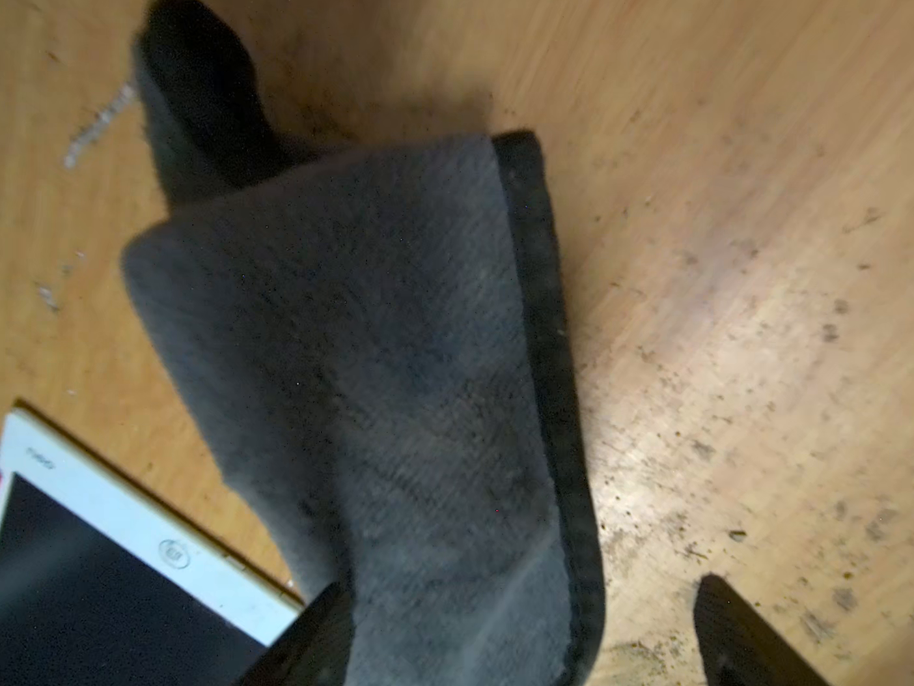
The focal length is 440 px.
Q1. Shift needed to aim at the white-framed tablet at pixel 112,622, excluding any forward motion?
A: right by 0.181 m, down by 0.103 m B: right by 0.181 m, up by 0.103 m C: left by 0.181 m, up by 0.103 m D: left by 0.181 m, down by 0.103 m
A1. D

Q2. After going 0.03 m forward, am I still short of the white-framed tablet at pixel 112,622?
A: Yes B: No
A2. A

